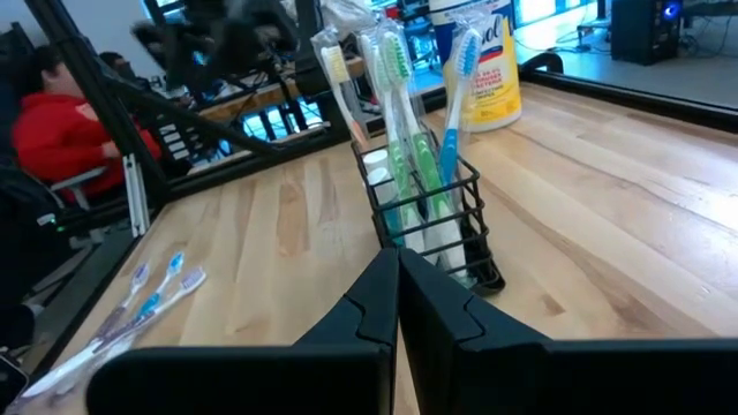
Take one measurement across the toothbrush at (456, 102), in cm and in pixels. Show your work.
Real size ≈ 9.6 cm
Edges: (441, 176), (473, 29)
Size in the image = √((473 - 441)² + (176 - 29)²) = 150 px
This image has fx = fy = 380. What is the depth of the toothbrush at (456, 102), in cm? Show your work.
Depth = focal length · real size / size in the image = 380 · 9.6 / 150 = 24.3 cm
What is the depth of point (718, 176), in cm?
33.0
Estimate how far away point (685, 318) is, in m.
0.232
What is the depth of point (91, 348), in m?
0.346
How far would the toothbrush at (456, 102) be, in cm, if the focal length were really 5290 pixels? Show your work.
Depth = focal length · real size / size in the image = 5290 · 9.6 / 150 = 338.6 cm
